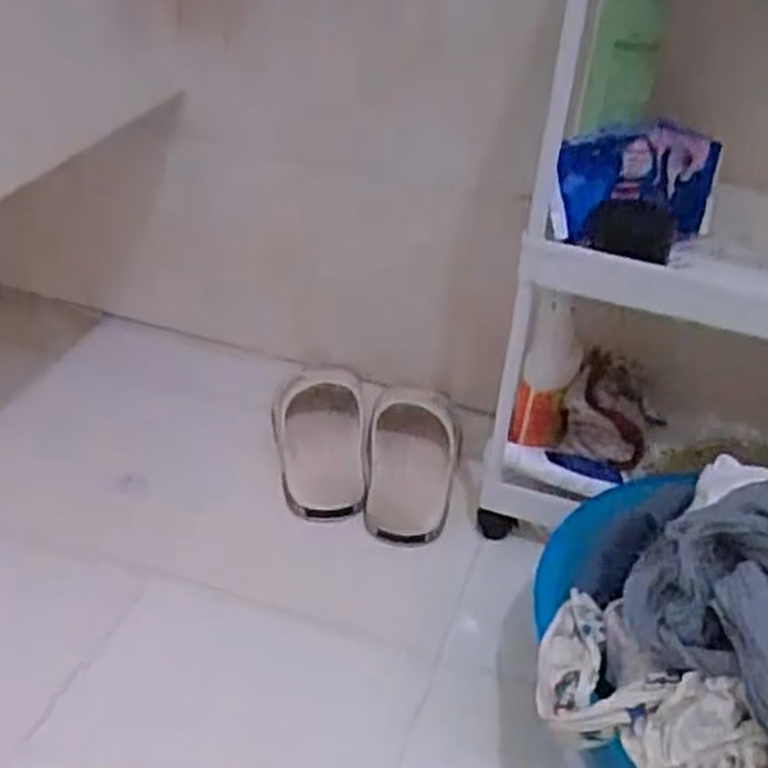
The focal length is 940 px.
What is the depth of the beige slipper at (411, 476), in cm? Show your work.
Edges: (417, 388), (408, 546)
True size parallel to the image plane ~ 18.5 cm
Size in the image = sqrt((417 - 408)**2 + (546 - 388)**2) = 158 px
Depth = focal length * true size / size in the image = 940 * 18.5 / 158 = 110.1 cm
